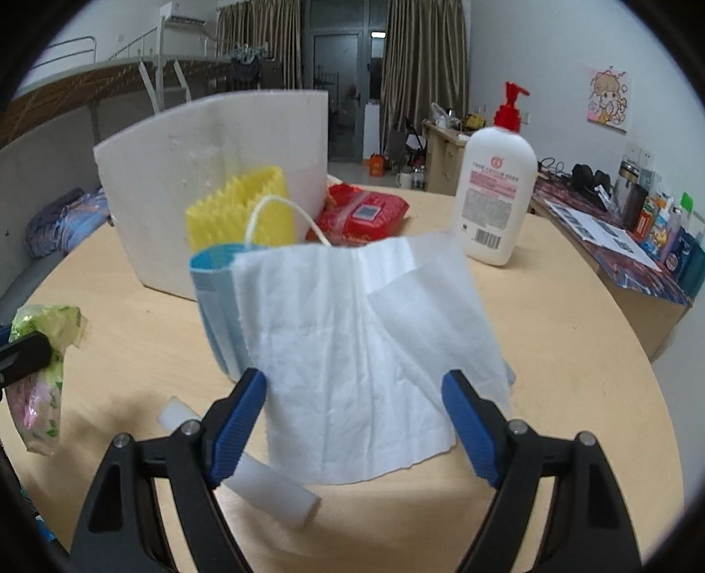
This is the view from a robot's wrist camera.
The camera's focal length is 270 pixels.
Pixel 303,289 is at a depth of four inches.
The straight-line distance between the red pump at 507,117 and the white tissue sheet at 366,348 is nine inches.
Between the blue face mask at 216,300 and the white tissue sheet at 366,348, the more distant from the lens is the white tissue sheet.
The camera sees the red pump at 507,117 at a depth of seven inches.
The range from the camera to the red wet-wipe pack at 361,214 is ten inches.
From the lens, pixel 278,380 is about four inches away.
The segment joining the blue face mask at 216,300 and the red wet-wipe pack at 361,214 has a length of eight inches.
